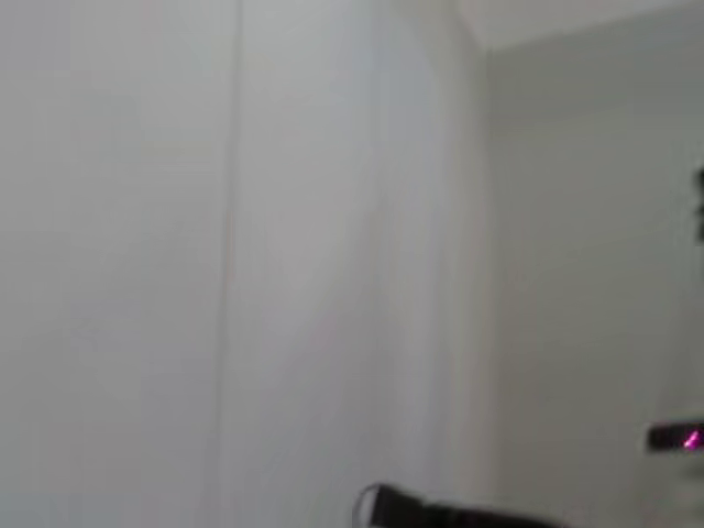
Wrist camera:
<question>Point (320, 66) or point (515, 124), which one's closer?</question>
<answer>Point (320, 66) is closest.</answer>
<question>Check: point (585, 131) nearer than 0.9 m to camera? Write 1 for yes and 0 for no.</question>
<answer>0</answer>
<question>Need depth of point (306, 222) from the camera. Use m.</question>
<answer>About 0.81 m from the camera.</answer>
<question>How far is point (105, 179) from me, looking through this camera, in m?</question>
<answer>Estimated at 0.52 m.</answer>
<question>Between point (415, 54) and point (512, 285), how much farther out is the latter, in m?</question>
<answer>Roughly 0.34 m.</answer>
